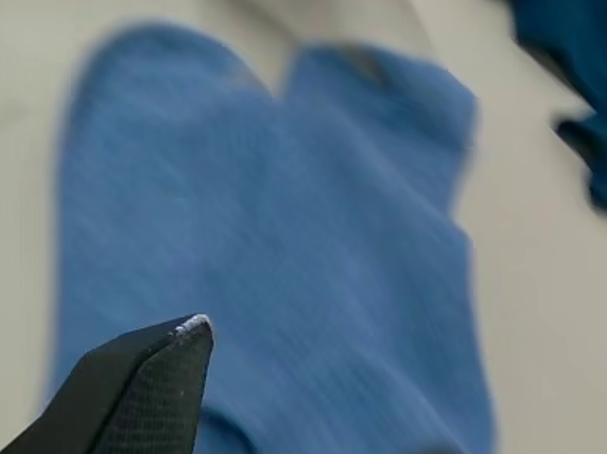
1. How far away from the viewer does the spot at column 426, row 154 sit? A rough figure will do. Reply in plain English.
Along the camera's viewing axis, the spot at column 426, row 154 is 25 centimeters out.
2. Hey, which is nearer the camera, the spot at column 378, row 216 or the spot at column 455, row 21? Reply in plain English.
In the depth comparison of the spot at column 378, row 216 and the spot at column 455, row 21, the closer one is the spot at column 378, row 216.
3. How far away from the viewer does the spot at column 143, row 150 sit? A rough figure will do. Reply in plain English.
Along the camera's viewing axis, the spot at column 143, row 150 is 22 centimeters out.
4. I wonder if the spot at column 99, row 314 is further away from the camera than the spot at column 189, row 357.
Yes.
